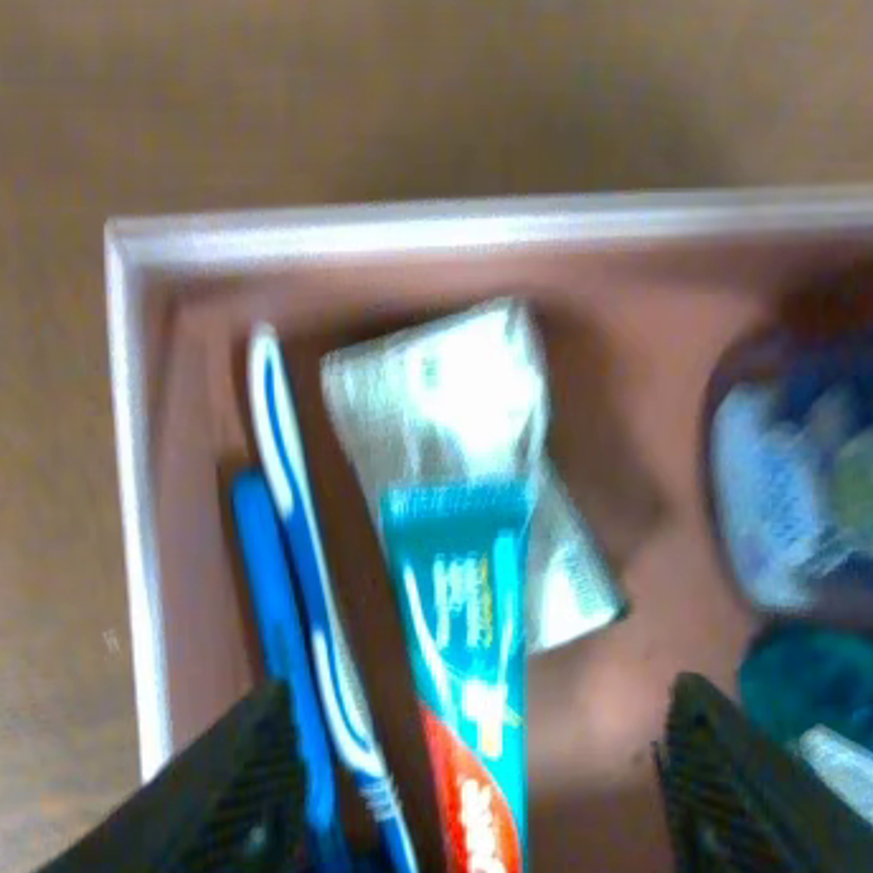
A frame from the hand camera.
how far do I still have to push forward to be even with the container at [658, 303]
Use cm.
17.0
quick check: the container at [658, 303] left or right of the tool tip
right
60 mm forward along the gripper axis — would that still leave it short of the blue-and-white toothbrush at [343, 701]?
yes
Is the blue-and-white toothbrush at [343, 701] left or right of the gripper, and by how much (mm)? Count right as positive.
-38
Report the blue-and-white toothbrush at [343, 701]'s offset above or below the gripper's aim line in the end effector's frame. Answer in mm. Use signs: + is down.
88
